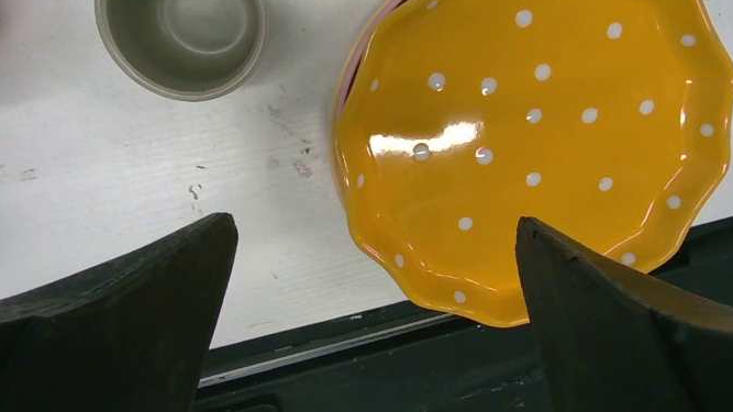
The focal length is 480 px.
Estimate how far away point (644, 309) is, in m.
0.075
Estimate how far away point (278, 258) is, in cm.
29.4
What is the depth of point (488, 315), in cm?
25.9
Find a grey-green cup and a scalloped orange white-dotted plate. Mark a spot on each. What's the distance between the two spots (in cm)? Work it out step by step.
Grey-green cup: pixel (181, 19), depth ≈ 23.0 cm
Scalloped orange white-dotted plate: pixel (540, 103), depth ≈ 23.4 cm
Offset across the image ≈ 18.0 cm
Depth offset = 23.4 - 23.0 = 0.4 cm
Distance = √(offset across the image² + depth offset²) = √(18.0² + 0.4²) = 18.0 cm
